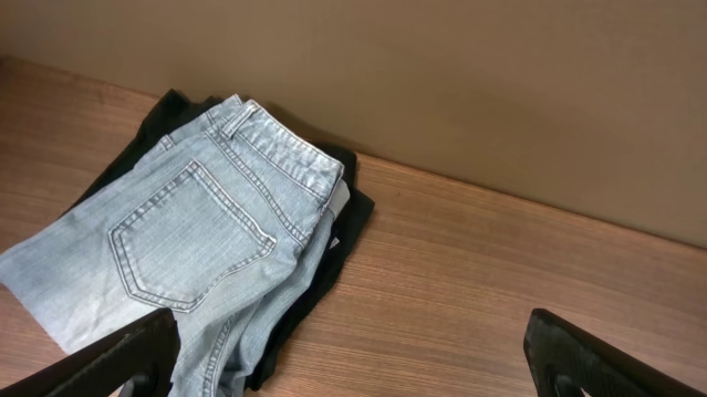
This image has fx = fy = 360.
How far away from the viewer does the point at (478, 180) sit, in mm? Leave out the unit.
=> 490
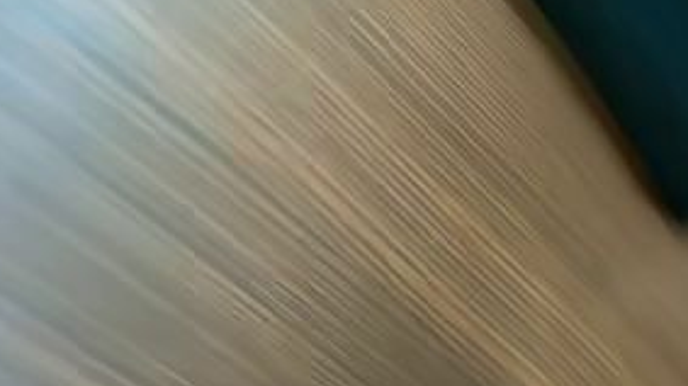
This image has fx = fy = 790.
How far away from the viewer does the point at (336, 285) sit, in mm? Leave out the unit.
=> 258
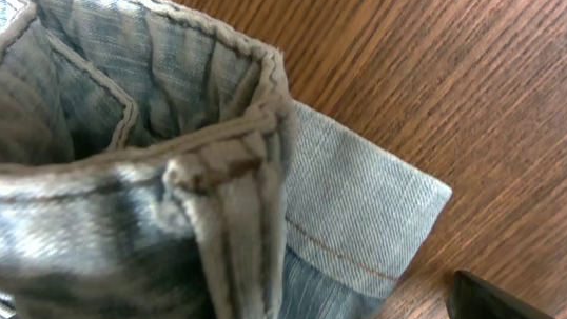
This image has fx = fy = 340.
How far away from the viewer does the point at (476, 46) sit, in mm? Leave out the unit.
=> 87
